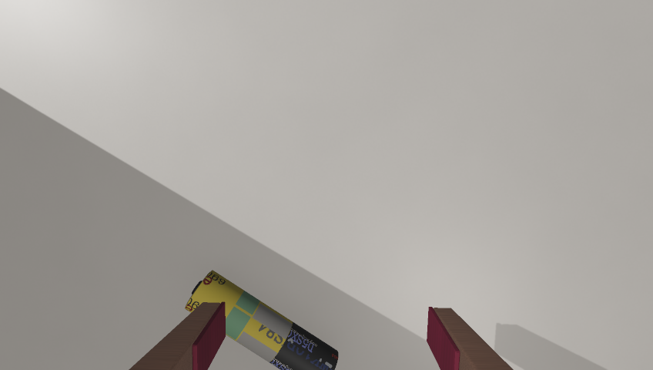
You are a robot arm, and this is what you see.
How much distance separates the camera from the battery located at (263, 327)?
0.143 m
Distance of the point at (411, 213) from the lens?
0.153 m
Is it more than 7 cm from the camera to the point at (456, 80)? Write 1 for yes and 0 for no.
1
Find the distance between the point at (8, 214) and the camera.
0.158 m
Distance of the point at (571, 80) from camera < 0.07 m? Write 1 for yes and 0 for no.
0
